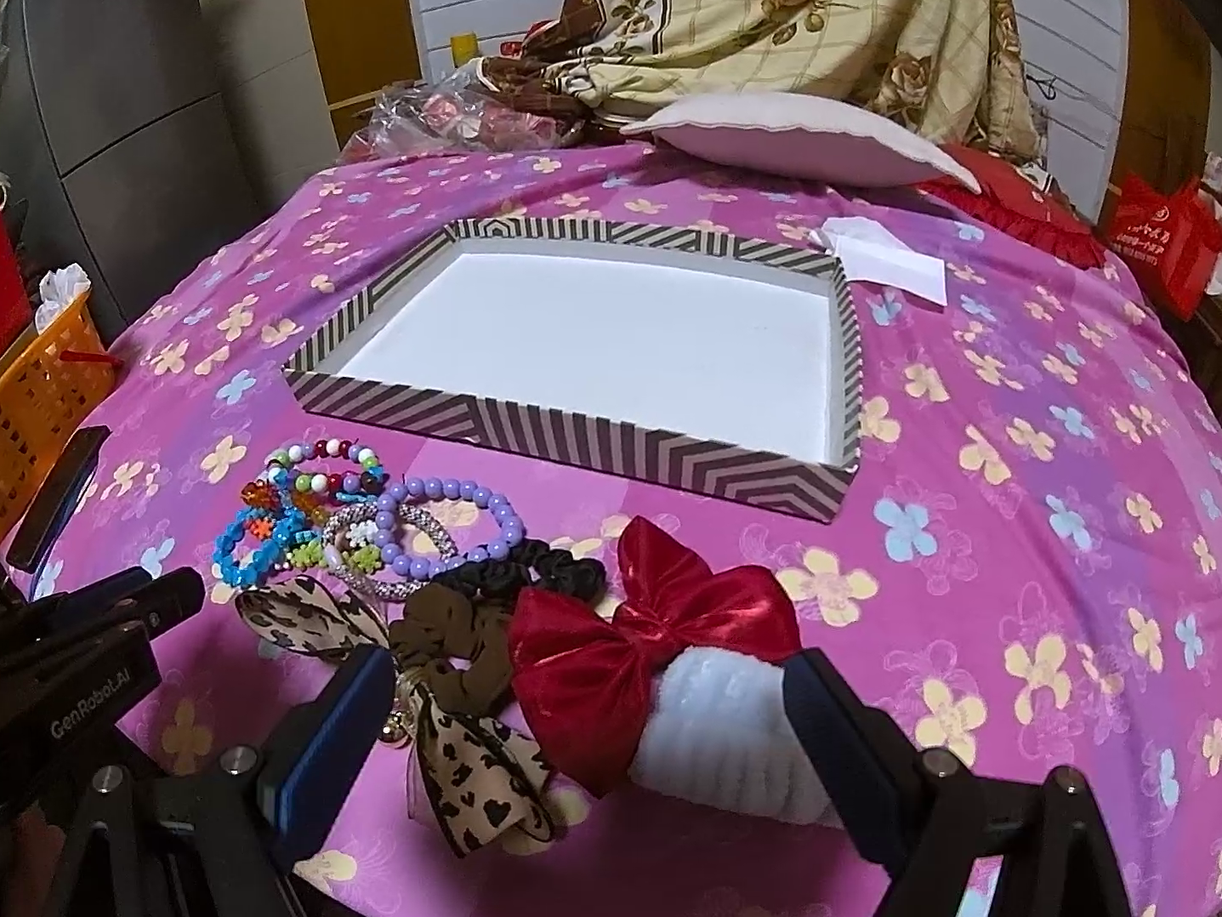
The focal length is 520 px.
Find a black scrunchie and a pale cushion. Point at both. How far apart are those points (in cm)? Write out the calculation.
Black scrunchie: at (591, 583), depth ≈ 19.7 cm
Pale cushion: at (832, 142), depth ≈ 43.1 cm
Difference in the image plane ≈ 51.9 cm
Depth difference = 43.1 − 19.7 = 23.4 cm
Distance = √(difference in the image plane² + depth difference²) = √(51.9² + 23.4²) = 56.9 cm
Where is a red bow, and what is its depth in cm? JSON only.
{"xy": [582, 671], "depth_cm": 16.3}
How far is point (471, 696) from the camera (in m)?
0.17
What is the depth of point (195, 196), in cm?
90.3
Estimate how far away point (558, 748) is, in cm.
14.7
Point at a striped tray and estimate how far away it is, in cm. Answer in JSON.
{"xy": [747, 475], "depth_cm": 22.0}
